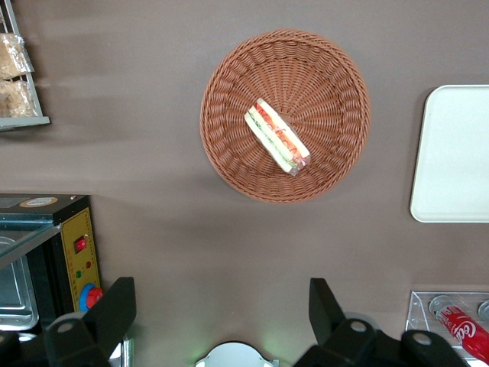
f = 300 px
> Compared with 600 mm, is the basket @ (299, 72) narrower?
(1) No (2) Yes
(2)
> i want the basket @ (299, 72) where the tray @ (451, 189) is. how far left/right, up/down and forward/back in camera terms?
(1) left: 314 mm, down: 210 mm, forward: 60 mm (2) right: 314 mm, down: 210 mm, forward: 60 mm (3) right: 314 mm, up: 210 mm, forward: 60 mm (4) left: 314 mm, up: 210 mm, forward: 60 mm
(2)
